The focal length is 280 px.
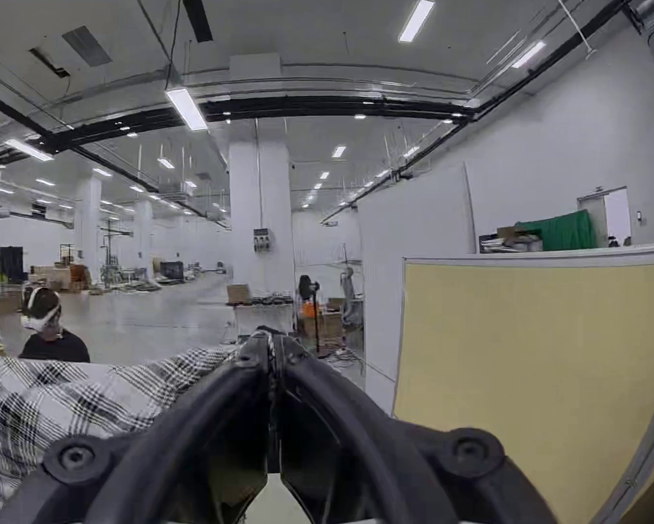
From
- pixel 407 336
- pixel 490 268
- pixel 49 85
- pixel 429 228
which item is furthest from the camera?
pixel 49 85

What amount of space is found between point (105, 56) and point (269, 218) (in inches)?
177.82

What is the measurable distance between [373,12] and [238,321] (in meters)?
5.694

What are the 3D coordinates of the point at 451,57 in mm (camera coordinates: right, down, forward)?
(3061, -4338, 4739)

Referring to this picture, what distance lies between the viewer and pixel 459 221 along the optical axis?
1.159 metres

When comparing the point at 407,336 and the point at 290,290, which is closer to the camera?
the point at 407,336

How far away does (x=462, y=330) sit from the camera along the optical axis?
2.537ft

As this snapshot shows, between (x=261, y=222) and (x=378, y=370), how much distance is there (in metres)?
3.147

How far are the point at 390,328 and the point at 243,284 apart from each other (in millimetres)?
2932

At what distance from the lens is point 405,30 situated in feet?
12.584

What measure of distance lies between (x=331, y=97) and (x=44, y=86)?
623.1 cm

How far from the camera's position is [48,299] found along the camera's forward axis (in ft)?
3.072

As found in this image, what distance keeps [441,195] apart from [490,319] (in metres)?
0.745

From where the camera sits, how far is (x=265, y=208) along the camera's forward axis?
433.1 cm

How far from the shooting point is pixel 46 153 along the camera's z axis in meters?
2.902

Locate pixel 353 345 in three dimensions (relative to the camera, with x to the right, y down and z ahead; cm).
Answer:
(40.4, 121.3, 396.0)

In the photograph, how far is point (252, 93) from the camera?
3.704 metres

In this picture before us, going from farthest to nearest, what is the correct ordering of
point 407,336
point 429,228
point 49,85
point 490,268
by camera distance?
point 49,85
point 429,228
point 407,336
point 490,268

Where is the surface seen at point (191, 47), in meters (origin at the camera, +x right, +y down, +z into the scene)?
(-2.320, -3.901, 3.553)

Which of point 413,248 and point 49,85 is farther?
point 49,85

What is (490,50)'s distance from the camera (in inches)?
171.48

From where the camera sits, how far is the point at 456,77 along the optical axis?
18.128 feet
